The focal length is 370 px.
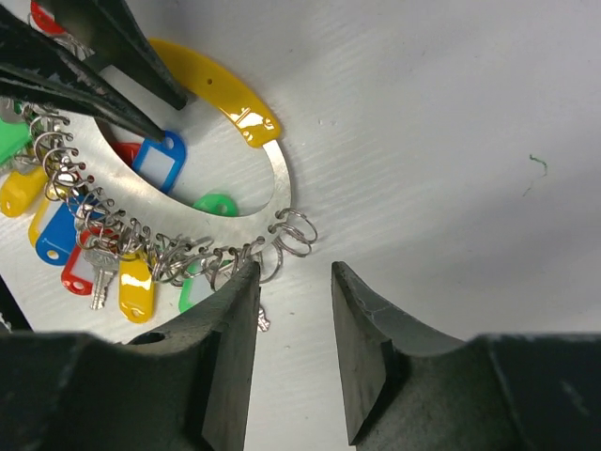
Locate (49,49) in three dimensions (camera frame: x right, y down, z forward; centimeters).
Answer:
(-8.0, -5.7, 11.6)

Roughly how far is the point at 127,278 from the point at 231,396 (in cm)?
15.0

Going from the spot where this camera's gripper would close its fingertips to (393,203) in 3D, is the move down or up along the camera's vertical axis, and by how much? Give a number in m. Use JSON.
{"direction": "up", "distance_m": 0.028}

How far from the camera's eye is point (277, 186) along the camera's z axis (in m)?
0.18

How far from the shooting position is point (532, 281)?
6.63 inches

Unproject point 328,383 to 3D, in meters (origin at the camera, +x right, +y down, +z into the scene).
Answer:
(0.015, 0.087, 0.203)

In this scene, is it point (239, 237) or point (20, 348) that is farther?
point (239, 237)

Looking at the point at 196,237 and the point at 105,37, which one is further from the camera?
the point at 196,237

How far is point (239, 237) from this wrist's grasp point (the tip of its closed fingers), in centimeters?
5.1

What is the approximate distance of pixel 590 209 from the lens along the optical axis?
157 millimetres

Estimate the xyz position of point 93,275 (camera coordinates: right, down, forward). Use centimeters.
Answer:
(-12.2, 2.9, 21.5)

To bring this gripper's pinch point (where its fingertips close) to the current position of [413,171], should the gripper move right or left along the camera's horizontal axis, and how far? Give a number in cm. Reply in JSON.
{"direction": "right", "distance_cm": 5.4}

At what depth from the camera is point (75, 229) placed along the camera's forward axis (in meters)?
0.20

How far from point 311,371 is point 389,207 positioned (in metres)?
0.10

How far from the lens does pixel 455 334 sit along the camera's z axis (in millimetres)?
182

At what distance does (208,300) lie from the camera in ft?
0.33

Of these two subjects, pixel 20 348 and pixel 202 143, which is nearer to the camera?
pixel 20 348

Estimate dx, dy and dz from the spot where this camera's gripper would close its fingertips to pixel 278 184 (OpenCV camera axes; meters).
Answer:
(-0.009, -0.037, 0.030)

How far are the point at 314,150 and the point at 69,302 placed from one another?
180mm

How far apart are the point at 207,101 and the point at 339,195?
79 millimetres

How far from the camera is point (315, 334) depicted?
0.646 ft

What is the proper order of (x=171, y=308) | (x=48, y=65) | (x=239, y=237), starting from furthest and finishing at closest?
(x=171, y=308) → (x=239, y=237) → (x=48, y=65)

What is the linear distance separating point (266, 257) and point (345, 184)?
0.184ft

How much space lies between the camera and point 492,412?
0.03 meters

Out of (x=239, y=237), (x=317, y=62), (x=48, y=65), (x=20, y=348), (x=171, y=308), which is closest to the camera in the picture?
(x=20, y=348)

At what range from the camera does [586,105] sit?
148mm

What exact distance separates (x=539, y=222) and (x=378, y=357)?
13.9 cm
